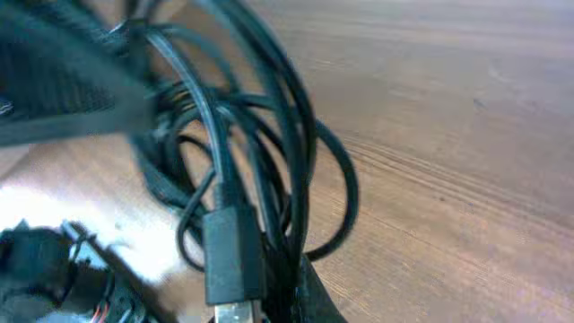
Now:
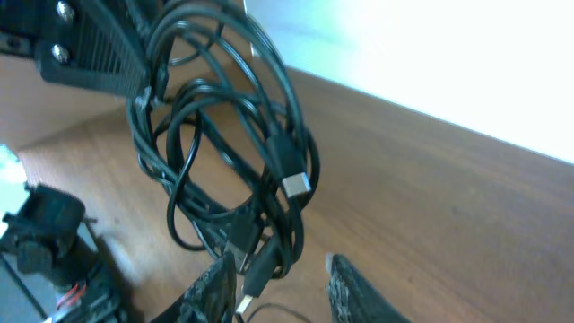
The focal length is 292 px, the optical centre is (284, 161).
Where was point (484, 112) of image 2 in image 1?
out of view
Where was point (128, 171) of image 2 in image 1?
[112, 170]
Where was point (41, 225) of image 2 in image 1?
[21, 275]
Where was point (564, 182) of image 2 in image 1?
out of view
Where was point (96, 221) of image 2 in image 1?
[95, 236]
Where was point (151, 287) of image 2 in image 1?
[173, 286]
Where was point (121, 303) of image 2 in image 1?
[147, 311]
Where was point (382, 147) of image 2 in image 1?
[375, 53]
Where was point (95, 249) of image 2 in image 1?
[103, 265]
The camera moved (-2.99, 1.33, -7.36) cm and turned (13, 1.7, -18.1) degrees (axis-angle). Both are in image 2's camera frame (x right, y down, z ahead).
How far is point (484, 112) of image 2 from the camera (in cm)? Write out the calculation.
Match in image 1: out of view, so can't triangulate
Estimated depth ≈ 63.4 cm
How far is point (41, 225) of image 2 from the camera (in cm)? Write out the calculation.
Match in image 1: (21, 275)
Lens distortion: small
Corrected for the turn = (21, 275) rotated by (-13, -1.7, 18.1) degrees = (-56, 258)
Disparity in x = -56 − 41 = -97 px
Pixels from centre = -56 − 284 = -340 px
Depth = (focal length × move right − pixels from centre × move ahead) / disparity = (292 × (-2.99) − (-340) × (-7.36)) / (-97) = (-873.08 − 2502.4) / (-97) = -3375.48 / (-97) = 34.8 cm
